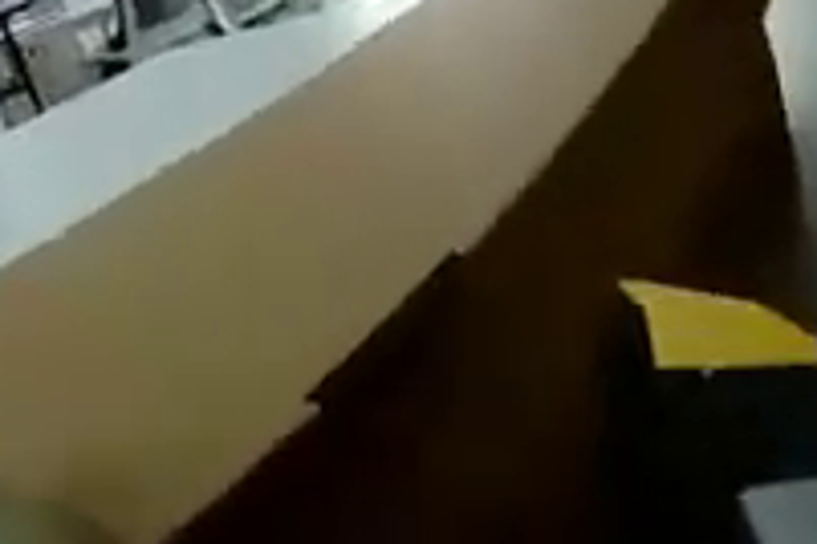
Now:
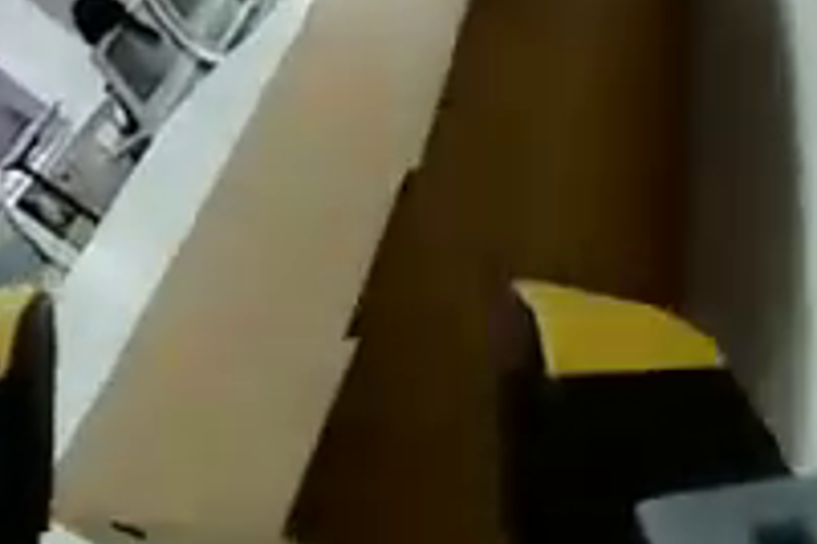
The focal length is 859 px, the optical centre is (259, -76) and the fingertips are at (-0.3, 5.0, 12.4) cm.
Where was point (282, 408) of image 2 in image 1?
[193, 424]
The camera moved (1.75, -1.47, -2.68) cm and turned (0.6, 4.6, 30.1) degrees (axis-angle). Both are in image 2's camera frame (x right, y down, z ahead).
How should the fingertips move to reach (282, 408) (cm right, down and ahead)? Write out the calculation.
Match in image 1: (193, 424)
Lens distortion: too large to triangulate
Depth ~ 14.1 cm
Right of the camera ~ 0.4 cm
Down from the camera ~ 9.0 cm
From the fingertips = (right, down, depth) - fingertips = (0.4, 9.0, 14.1) - (-0.3, 5.0, 12.4) = (0.7, 4.0, 1.7) cm
Would the fingertips close on that exact spot? no
